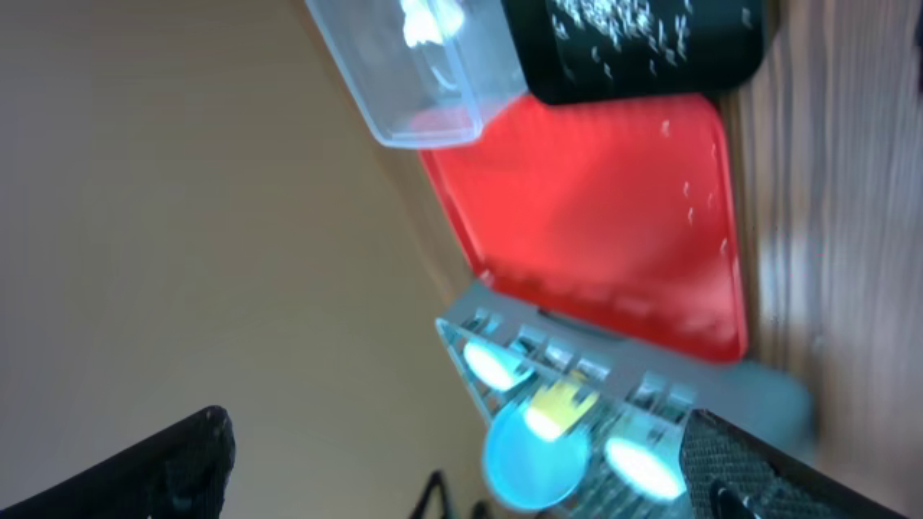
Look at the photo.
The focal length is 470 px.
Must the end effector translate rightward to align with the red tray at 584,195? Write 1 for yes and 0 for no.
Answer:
1
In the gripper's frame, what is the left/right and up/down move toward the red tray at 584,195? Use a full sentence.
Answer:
In the end effector's frame, pointing the fingers straight at the red tray at 584,195 calls for a shift of 5 in right and 3 in down.
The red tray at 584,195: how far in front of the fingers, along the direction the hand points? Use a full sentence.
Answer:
Along the gripper's pointing direction, the red tray at 584,195 lies ahead of the fingertips by 16 in.
